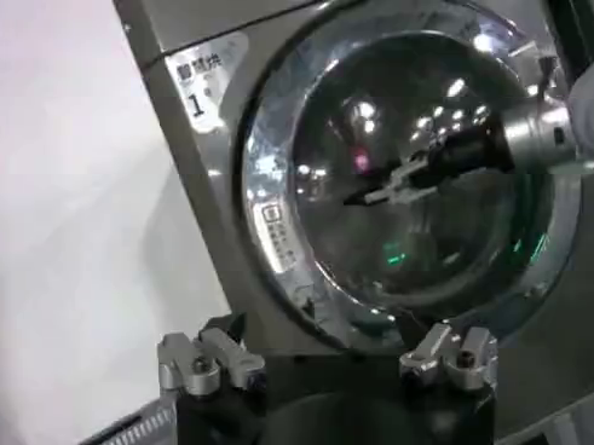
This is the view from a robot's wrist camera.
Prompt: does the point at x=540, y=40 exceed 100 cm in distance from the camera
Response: no

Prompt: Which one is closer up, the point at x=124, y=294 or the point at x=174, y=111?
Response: the point at x=174, y=111

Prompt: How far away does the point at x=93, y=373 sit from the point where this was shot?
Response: 120.3 cm

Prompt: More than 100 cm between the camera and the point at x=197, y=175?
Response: no

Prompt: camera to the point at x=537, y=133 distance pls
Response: 41.3 cm

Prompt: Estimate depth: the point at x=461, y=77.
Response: 64.2 cm

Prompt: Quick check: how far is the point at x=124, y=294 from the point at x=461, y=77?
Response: 107.5 cm

